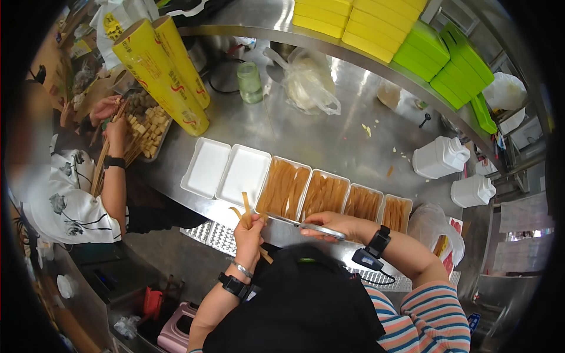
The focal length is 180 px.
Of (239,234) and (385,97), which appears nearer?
(239,234)

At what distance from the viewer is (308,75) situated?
0.448m

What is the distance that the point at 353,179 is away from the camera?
21.08 inches

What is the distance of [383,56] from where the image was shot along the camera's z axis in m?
0.281

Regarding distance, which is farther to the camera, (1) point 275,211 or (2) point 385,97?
(2) point 385,97

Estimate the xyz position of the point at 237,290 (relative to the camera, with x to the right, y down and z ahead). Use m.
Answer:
(-0.101, 0.246, 0.321)

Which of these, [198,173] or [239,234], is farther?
[198,173]

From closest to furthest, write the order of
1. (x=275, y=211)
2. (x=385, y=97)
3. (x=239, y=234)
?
(x=239, y=234)
(x=275, y=211)
(x=385, y=97)

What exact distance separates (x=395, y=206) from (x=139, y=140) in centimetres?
88.1

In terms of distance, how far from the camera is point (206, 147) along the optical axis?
1.712 ft

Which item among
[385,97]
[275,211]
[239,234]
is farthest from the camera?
[385,97]

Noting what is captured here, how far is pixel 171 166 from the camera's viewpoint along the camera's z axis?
0.524 metres

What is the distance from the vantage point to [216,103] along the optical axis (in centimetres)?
57.8

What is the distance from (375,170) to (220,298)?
0.567 m

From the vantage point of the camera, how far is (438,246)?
447mm

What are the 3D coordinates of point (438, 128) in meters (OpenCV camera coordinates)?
(0.715, -0.214, 0.587)

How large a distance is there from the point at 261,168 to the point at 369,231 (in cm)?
32.8

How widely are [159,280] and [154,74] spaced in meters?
1.423

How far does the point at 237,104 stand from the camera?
572 millimetres

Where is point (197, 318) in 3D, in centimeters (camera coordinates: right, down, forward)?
(-17.6, 28.9, 24.7)

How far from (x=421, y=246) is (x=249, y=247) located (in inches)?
14.76

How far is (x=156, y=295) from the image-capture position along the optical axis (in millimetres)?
734

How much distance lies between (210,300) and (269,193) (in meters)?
0.315
